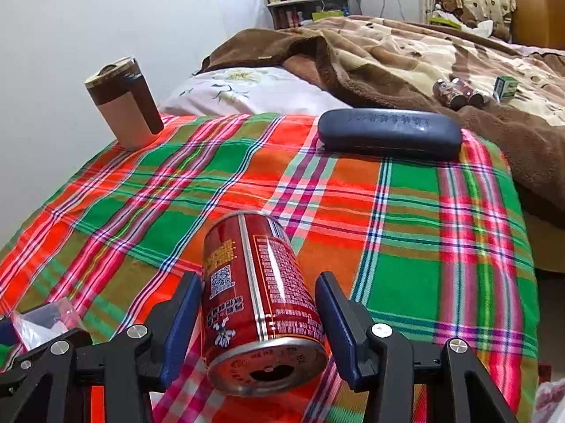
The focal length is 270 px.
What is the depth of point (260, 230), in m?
0.127
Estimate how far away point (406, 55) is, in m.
0.634
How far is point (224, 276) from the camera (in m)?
0.109
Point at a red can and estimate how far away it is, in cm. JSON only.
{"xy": [260, 303], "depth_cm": 9.4}
